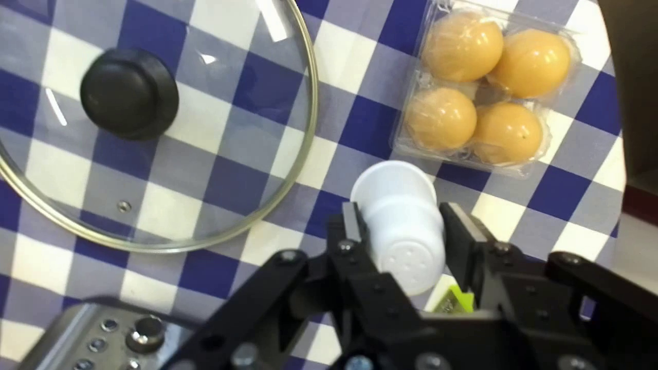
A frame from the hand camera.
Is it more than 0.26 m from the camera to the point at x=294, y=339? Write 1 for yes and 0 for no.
0
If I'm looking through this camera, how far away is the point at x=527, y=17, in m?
0.277 m
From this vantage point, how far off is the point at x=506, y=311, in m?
0.097 m
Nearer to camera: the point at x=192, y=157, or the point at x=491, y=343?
The point at x=491, y=343
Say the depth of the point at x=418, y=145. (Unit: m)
0.261 m
